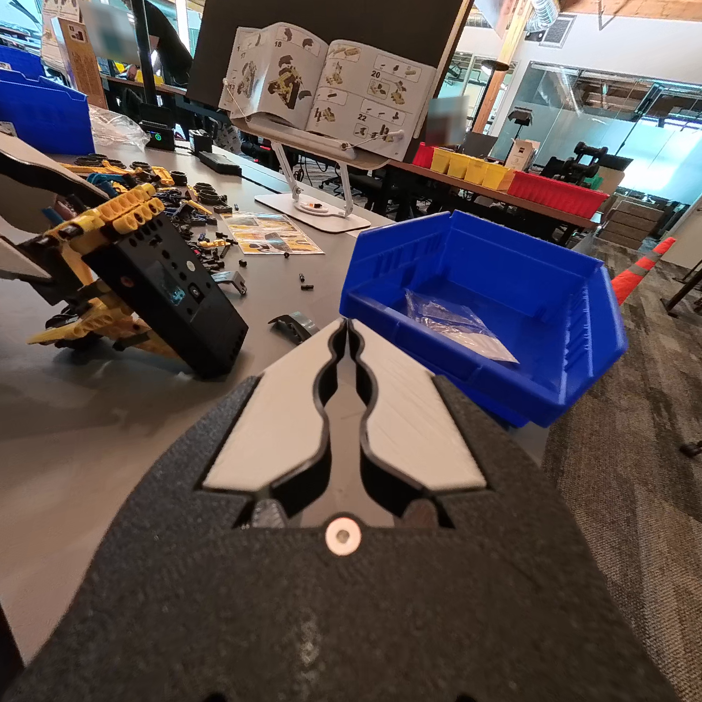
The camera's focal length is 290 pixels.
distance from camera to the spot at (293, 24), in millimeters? around 474 mm
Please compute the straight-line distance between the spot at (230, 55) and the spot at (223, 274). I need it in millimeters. around 488 mm
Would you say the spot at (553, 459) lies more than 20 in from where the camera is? yep
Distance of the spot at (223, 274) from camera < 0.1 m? nope
